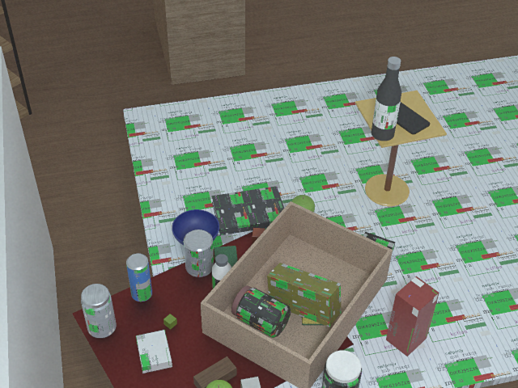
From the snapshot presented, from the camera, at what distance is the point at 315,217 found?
2121mm

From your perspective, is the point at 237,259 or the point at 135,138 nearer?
the point at 237,259

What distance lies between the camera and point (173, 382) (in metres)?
1.905

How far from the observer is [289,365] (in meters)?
1.861

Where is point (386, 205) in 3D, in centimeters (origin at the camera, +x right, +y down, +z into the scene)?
(36.0, 3.3, 230.9)

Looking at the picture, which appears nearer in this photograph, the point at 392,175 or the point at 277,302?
the point at 277,302

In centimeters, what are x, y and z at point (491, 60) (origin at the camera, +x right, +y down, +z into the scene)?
(79.7, -45.9, 280.3)

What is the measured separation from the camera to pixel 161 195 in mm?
2332

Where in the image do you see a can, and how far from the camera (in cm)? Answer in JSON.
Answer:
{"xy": [198, 253], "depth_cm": 205.2}

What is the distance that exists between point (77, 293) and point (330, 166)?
1038 mm

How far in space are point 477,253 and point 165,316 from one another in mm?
846

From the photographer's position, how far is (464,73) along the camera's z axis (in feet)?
9.023

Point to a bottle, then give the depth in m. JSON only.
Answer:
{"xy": [387, 103], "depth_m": 2.000}

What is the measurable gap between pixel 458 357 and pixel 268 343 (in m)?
0.474

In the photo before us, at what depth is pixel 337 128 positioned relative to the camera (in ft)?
8.342

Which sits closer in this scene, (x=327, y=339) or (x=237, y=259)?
(x=327, y=339)

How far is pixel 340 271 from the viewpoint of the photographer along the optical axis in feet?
7.024

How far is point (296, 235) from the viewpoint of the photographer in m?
2.215

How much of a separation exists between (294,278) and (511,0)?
9.166 feet
